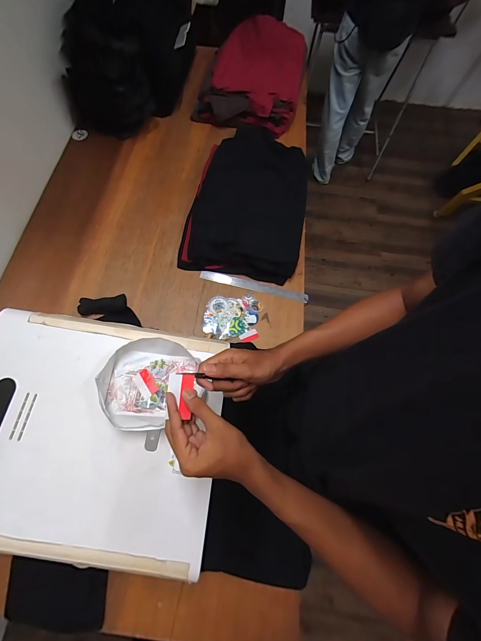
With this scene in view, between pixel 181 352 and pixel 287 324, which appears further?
pixel 287 324

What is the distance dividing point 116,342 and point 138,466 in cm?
23.9

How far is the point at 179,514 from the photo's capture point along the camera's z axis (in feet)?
1.668

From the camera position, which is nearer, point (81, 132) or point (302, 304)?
point (302, 304)

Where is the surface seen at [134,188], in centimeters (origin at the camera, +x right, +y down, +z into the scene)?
(-35.9, -45.5, 86.9)

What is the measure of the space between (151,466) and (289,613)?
1.358 feet

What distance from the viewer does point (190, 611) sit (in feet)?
1.938

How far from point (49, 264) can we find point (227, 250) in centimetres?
56.8

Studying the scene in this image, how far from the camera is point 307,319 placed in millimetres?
1622

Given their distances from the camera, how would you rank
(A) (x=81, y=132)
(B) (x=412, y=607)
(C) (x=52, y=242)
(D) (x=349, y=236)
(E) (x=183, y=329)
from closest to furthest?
(B) (x=412, y=607) < (E) (x=183, y=329) < (C) (x=52, y=242) < (A) (x=81, y=132) < (D) (x=349, y=236)

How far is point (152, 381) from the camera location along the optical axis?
537mm

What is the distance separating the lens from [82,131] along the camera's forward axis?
37.22 inches

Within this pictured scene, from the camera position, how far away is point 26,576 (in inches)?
23.12

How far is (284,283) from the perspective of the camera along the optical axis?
0.829m

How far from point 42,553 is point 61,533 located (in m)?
0.040

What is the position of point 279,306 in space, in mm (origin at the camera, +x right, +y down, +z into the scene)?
(111, -50, 808)

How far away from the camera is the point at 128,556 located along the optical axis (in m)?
0.468

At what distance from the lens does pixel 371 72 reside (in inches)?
54.34

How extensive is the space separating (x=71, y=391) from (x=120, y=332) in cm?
14.3

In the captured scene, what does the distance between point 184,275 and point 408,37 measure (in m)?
1.707

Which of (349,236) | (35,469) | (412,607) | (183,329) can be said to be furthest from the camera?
(349,236)

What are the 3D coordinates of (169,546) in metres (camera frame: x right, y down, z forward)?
(-0.122, 0.371, 0.482)

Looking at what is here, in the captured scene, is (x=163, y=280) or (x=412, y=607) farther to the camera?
(x=163, y=280)
